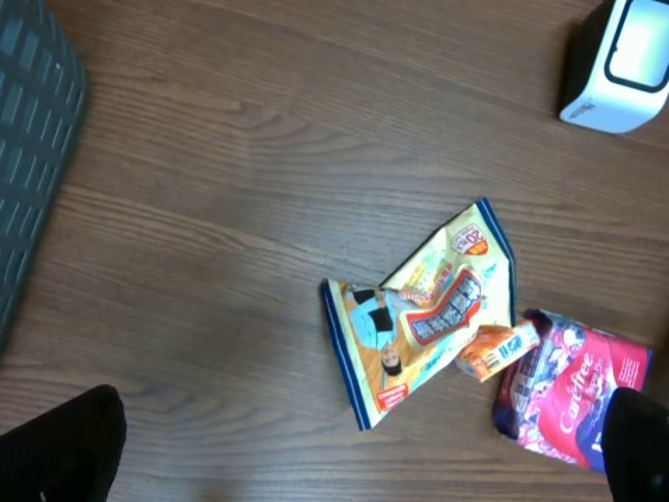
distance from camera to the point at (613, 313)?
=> roughly 0.493 m
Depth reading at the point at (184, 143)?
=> roughly 0.446 m
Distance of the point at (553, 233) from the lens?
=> roughly 0.488 m
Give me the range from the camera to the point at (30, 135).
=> roughly 0.347 m
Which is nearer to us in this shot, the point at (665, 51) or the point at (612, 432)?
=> the point at (612, 432)
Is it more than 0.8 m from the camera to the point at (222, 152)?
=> nope
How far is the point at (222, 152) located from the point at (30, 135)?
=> roughly 0.156 m
